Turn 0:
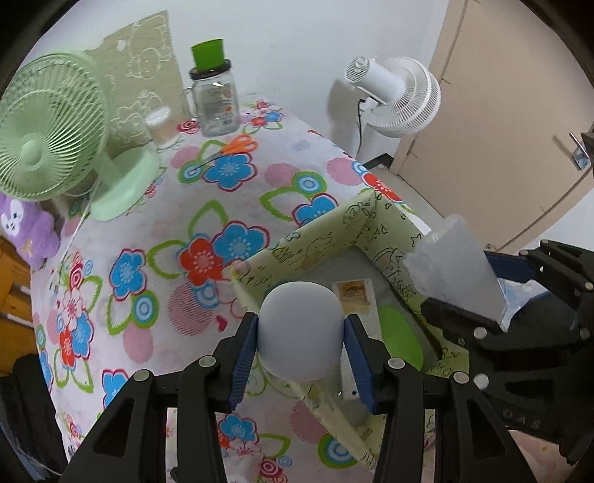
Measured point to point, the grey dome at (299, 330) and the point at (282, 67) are 62.1 centimeters apart.
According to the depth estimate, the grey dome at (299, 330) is 10.8 centimeters from the camera.
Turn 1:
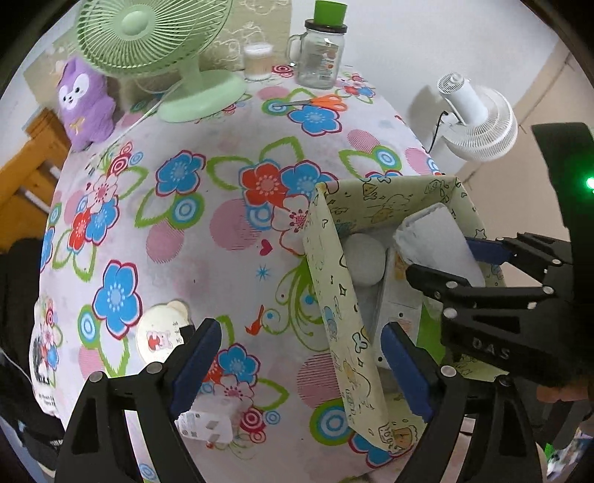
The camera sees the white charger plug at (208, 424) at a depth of 13.3 centimeters.
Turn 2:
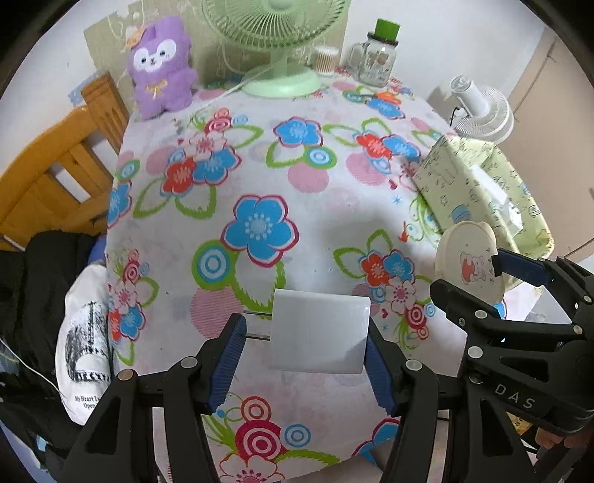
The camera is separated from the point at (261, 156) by 29.4 centimeters.
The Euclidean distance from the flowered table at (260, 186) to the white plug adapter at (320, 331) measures 22.5 centimeters.
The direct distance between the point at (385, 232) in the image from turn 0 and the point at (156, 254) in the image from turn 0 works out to 28.4 centimeters.
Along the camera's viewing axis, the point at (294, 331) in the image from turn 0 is 10.8 centimeters out.
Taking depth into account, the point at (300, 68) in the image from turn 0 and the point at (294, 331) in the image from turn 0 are 65.9 centimeters apart.
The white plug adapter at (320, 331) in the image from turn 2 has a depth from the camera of 9.6 centimeters.
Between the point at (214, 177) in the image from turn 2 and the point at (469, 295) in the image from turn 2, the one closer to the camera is the point at (469, 295) in the image from turn 2.
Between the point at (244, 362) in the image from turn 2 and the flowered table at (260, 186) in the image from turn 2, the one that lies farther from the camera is the flowered table at (260, 186) in the image from turn 2.
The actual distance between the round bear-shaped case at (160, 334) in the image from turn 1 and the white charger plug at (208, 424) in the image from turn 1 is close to 10.5 centimeters.
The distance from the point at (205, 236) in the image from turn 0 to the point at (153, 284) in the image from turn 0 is 9.6 centimeters.
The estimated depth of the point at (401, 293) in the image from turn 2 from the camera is 23.7 centimeters.
